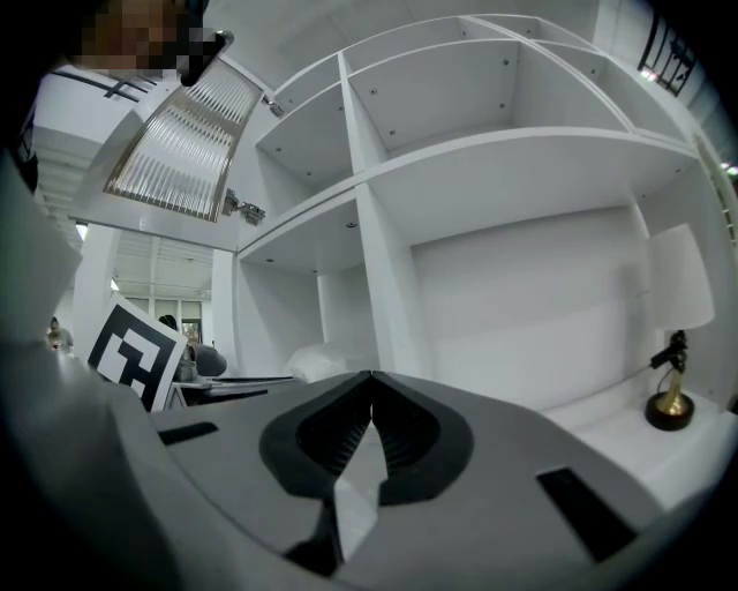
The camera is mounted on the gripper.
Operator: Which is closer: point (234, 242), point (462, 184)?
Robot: Point (462, 184)
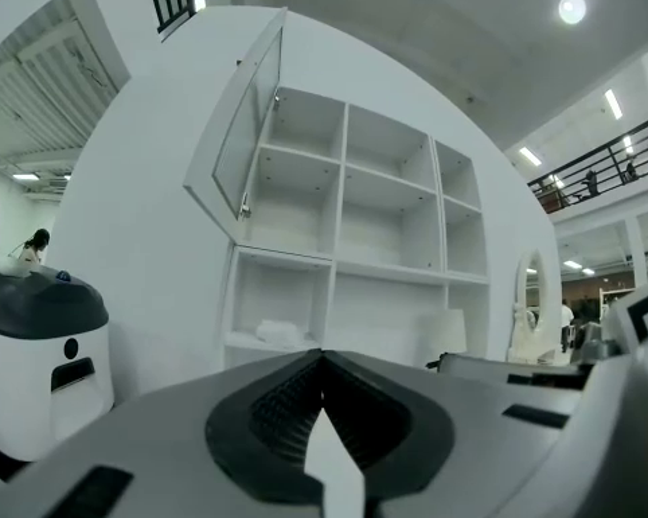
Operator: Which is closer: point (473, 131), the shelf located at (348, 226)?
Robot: The shelf located at (348, 226)
